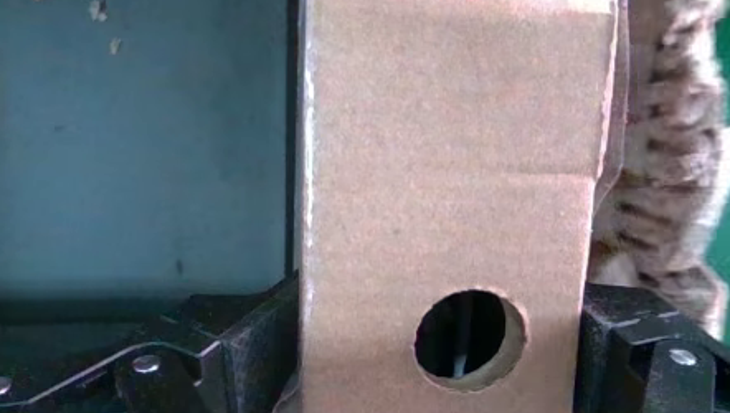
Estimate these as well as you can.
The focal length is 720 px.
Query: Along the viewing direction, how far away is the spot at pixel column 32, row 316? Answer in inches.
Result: I'd estimate 14.2 inches.
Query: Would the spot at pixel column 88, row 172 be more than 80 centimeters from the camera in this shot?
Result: No.
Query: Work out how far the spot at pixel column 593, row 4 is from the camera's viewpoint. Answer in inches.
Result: I'd estimate 4.8 inches.
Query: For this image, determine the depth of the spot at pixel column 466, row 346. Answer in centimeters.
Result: The camera is 13.7 centimeters from the spot at pixel column 466, row 346.
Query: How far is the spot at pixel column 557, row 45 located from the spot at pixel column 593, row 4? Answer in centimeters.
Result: About 0.9 centimeters apart.
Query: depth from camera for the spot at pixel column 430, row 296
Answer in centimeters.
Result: The camera is 12.7 centimeters from the spot at pixel column 430, row 296.
